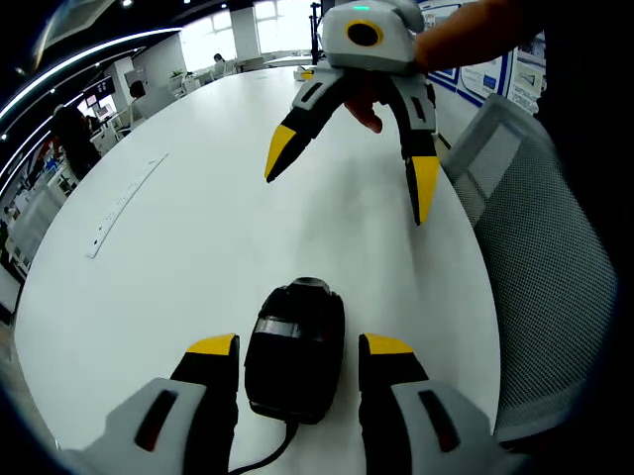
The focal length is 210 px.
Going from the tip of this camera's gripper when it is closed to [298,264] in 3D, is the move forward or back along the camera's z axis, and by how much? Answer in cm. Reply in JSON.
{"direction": "forward", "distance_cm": 7.8}

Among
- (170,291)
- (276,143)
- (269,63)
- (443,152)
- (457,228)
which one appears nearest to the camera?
(276,143)

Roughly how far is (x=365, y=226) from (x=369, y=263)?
4.6 cm

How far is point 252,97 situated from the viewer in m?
0.590

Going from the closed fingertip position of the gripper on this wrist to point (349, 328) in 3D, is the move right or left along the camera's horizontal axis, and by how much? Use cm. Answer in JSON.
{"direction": "right", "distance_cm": 3.0}

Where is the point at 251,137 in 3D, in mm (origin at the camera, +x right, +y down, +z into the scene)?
(-113, -208, 367)

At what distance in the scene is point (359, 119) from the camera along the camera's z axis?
0.622ft

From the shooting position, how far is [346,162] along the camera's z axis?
292 mm

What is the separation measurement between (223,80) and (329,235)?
5.290ft

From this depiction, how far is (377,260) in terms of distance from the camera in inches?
7.57

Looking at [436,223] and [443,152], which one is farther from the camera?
[443,152]

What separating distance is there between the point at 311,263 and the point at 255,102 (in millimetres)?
604

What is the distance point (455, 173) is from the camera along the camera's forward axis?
0.285 meters

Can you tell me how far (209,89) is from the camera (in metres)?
0.909

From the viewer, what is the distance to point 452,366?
12.3cm

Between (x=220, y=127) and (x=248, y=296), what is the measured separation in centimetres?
44.5

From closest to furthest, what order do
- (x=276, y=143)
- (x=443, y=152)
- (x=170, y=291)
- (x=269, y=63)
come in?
(x=276, y=143) → (x=170, y=291) → (x=443, y=152) → (x=269, y=63)

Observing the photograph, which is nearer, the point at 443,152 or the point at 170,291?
the point at 170,291

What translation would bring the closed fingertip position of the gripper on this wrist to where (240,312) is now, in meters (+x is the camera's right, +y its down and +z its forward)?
(-0.062, 0.003, 0.051)

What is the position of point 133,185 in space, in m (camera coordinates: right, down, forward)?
(-0.368, -0.118, 0.313)

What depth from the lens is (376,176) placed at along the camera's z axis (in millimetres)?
270

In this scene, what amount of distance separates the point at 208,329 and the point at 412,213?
25.1 cm

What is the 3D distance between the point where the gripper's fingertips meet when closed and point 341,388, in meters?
0.058

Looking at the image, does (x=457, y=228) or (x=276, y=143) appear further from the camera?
(x=457, y=228)

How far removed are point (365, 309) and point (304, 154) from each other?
24.9 centimetres

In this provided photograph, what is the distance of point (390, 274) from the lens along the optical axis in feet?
0.600

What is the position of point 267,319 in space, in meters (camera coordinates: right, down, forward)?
(-0.017, 0.034, 0.085)
